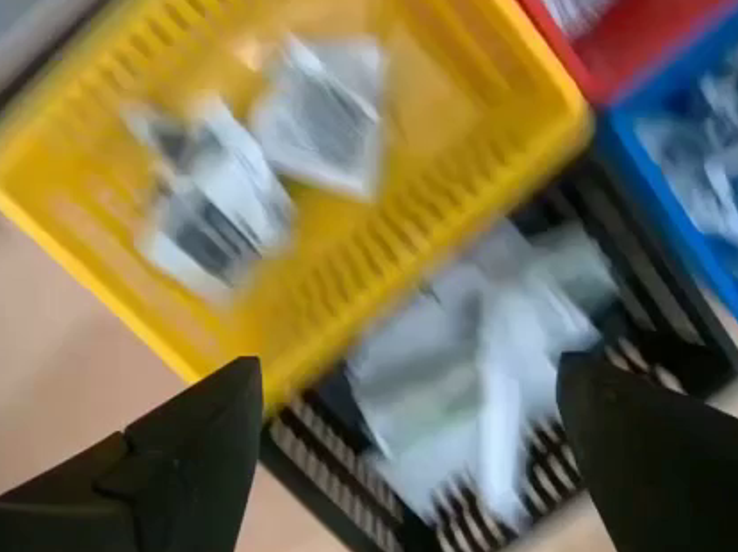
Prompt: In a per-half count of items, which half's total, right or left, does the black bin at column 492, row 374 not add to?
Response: left

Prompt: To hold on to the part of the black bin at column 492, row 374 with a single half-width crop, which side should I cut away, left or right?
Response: left

